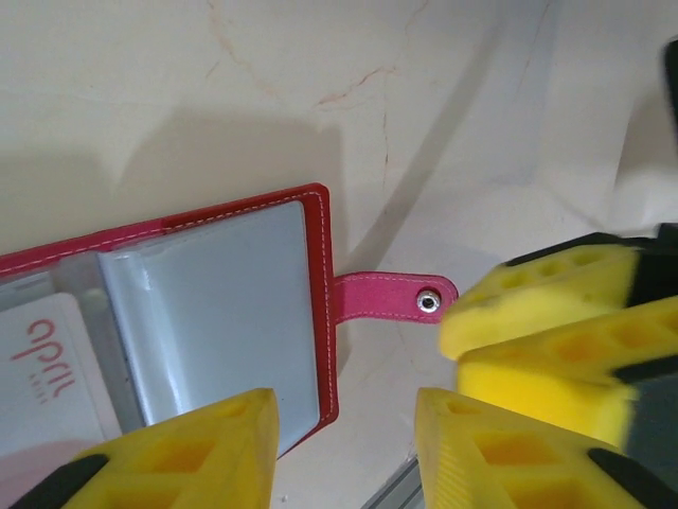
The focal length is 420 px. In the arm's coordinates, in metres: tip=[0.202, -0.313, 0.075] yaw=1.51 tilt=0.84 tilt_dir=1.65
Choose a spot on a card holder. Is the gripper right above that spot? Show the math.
Card holder: at (212, 308)
Where the gripper would land: (225, 335)
Offset right in the picture ≈ -0.003 m
Offset up in the picture ≈ 0.011 m
Picture right, in the arm's axes = (cos(yaw), sin(yaw)) = (cos(1.51), sin(1.51)) = (0.061, 0.998)
Picture up, in the arm's axes = (-sin(yaw), cos(yaw)) = (-0.998, 0.061)
Move = offset right × picture right + offset up × picture up = -0.003 × (0.061, 0.998) + 0.011 × (-0.998, 0.061) = (-0.011, -0.002) m
Goal = tip + move = (0.202, -0.313) + (-0.011, -0.002) = (0.191, -0.315) m
Length of the move = √((-0.011)² + (-0.002)²) = 0.011 m
Lined up (within 0.02 m)? 0.011 < 0.02, so yes
